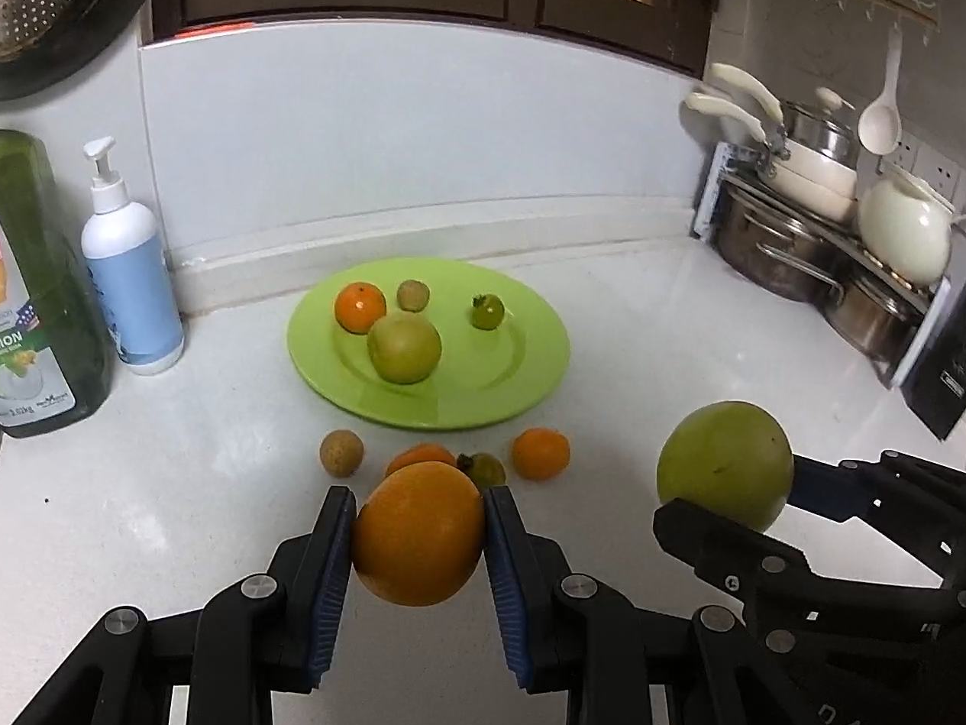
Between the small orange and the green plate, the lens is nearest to the small orange.
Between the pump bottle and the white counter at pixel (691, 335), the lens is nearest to the pump bottle.
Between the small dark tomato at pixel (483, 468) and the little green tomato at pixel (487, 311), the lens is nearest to the small dark tomato.
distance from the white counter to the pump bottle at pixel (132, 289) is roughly 0.51 m
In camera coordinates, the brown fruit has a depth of 0.27 m.
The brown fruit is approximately 0.03 m in width.
